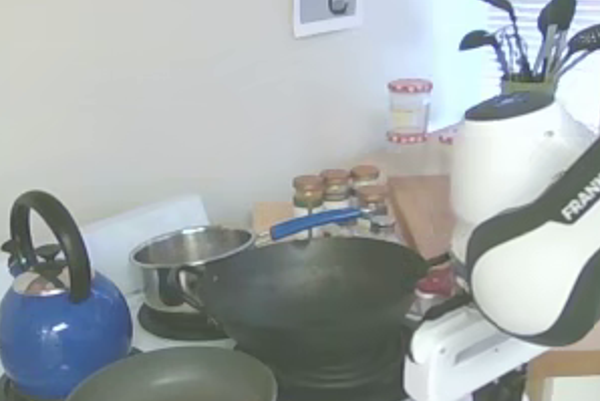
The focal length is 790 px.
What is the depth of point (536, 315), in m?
0.514
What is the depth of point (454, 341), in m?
0.663
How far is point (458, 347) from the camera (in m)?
0.669
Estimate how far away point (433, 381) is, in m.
0.672
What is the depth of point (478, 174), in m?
0.610
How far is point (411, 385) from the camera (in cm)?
69.6
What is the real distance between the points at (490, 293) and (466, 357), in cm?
16.5
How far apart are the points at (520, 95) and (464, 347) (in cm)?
21.3
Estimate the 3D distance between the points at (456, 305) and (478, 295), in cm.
12.2
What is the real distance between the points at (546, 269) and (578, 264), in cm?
1.9
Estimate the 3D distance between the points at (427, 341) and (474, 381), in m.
0.070
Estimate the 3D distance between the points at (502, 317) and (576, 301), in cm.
5.2
